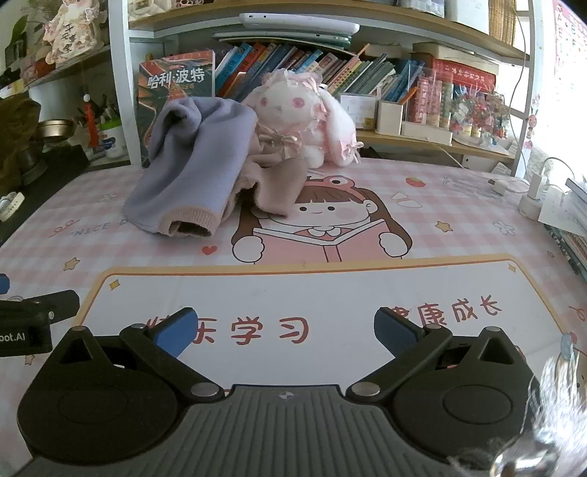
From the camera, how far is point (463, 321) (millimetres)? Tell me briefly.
It's 198 mm away.
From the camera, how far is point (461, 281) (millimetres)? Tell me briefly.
It's 237 mm away.
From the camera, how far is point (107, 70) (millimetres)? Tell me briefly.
It's 622 mm away.
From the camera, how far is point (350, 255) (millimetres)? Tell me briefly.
It's 275 mm away.
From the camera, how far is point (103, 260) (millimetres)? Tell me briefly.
It's 274 mm away.
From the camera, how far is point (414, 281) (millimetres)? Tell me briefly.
It's 242 mm away.
